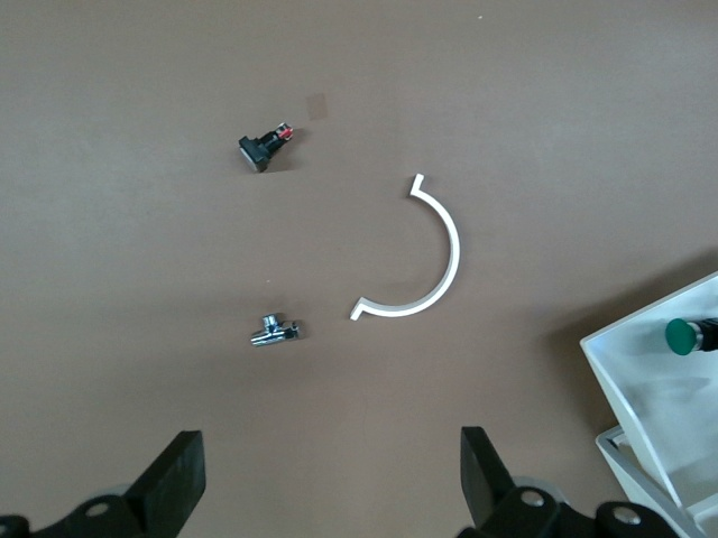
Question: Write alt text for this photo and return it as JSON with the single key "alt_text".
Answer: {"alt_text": "A white curved strip, a shiny metal fitting and a small black part with a red band lie on a plain brownish-grey surface, with black gripper fingers at the bottom and a white bin at the right."}

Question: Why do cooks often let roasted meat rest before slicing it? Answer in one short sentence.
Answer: Resting helps the meat keep more of its juices when it is cut.

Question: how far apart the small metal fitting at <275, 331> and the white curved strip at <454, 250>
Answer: 24.6 cm

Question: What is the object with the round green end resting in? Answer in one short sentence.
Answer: It is in the white bin at the right edge of the photo.

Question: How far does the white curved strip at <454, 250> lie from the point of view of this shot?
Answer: 52.9 cm

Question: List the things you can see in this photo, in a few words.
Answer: White curved strip, metal fitting, small black and red part, white bin, green-ended black object, black gripper fingers

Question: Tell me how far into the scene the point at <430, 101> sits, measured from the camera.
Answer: 51.8 cm

